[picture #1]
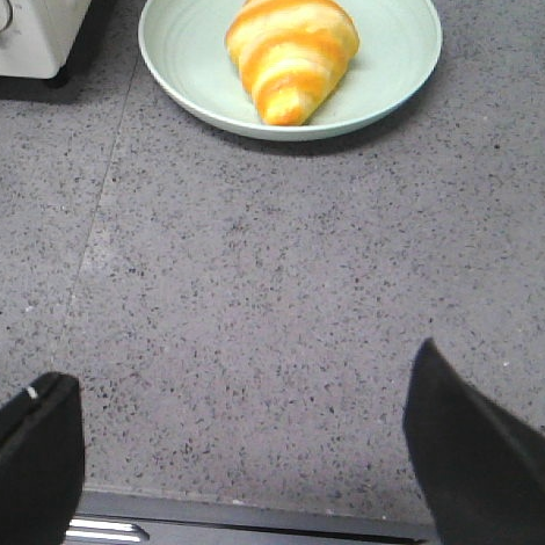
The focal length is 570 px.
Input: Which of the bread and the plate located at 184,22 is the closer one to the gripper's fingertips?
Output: the bread
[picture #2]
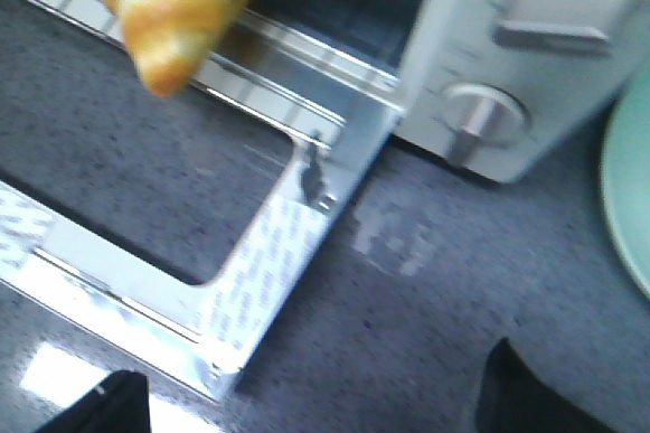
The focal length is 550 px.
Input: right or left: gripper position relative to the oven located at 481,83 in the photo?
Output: left
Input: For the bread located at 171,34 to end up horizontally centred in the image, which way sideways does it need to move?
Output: right
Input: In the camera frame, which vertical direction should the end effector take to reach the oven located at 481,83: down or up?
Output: up
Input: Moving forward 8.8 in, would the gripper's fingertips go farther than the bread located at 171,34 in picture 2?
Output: yep
